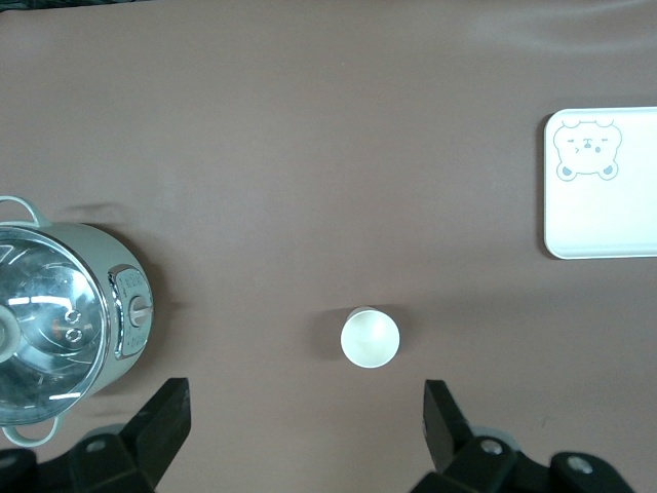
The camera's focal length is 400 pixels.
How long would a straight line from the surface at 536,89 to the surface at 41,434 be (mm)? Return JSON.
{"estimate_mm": 896}
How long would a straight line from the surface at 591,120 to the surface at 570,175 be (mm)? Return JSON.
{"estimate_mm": 86}
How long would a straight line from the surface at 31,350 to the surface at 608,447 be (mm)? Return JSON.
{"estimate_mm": 861}
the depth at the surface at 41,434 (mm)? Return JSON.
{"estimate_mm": 585}
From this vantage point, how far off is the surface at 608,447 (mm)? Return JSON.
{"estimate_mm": 617}
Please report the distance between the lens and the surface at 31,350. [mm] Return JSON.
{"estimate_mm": 536}
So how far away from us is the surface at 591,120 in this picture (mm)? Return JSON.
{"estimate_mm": 588}
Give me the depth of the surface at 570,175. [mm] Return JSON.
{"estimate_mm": 592}
